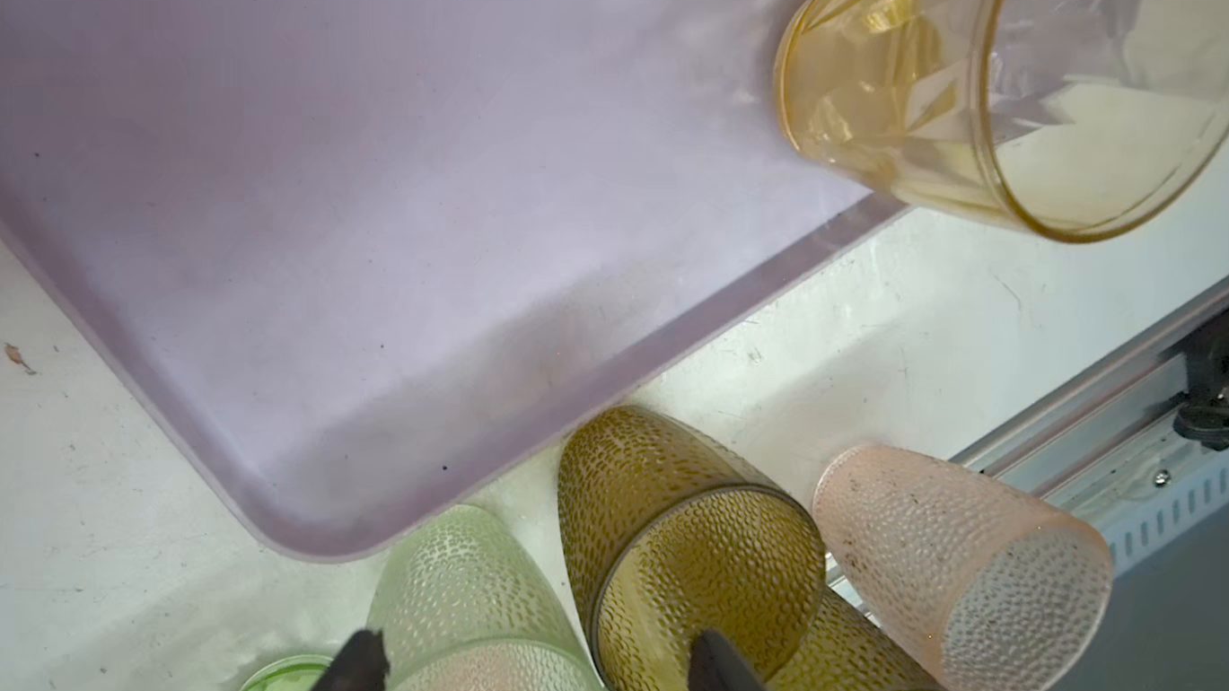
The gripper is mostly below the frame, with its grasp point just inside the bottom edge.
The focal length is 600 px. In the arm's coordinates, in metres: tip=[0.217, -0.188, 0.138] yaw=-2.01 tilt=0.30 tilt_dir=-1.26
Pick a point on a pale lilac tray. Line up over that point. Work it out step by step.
Pale lilac tray: pixel (330, 74)
Going straight down, the gripper lands at: (448, 390)
Gap right in the picture ~ -0.032 m
Gap up in the picture ~ 0.096 m
Picture right, in the arm's axes = (cos(yaw), sin(yaw)) = (cos(-2.01), sin(-2.01)) = (-0.425, -0.905)
Picture up, in the arm's axes = (-sin(yaw), cos(yaw)) = (0.905, -0.425)
Move = gap right * picture right + gap up * picture up = -0.032 * (-0.425, -0.905) + 0.096 * (0.905, -0.425) = (0.100, -0.012) m
Target = tip + move = (0.217, -0.188) + (0.100, -0.012) = (0.317, -0.200) m
Length of the move = sqrt(0.100**2 + (-0.012)**2) = 0.101 m
Lined up before moving (within 0.02 m)? 0.101 >= 0.02, so no
